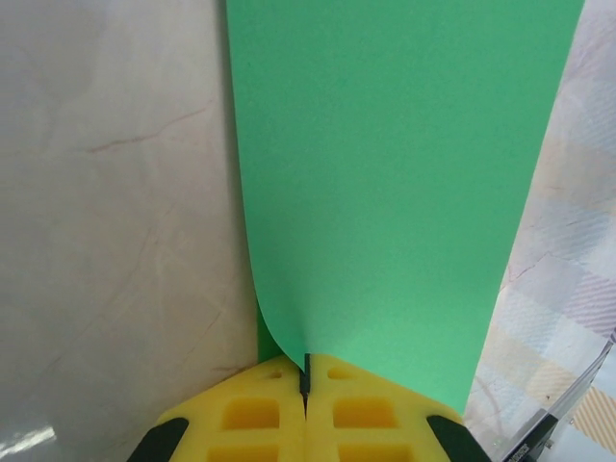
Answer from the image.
With the paper at (405, 192) as zero, what's the depth of the spot at (544, 445)?
[a] 16.1cm
[b] 68.5cm
[c] 33.2cm
[d] 141.4cm
Answer:
[c]
Find the distance between the spot at (326, 267) and the camera.
[a] 4.5cm
[b] 8.5cm
[c] 16.3cm
[d] 31.1cm
Answer:
[b]
What is the depth value of the spot at (475, 179)?
[a] 1.1cm
[b] 11.2cm
[c] 2.4cm
[d] 5.2cm
Answer:
[b]
When you look at this photo, can you tell me which of the two, the spot at (60, 284) or the spot at (350, 146), is positioned farther away from the camera that took it?
[a] the spot at (350, 146)
[b] the spot at (60, 284)
Answer:
[a]
Which of these two is further from the camera: the spot at (222, 382), the spot at (586, 267)?
[a] the spot at (222, 382)
[b] the spot at (586, 267)
Answer:
[b]
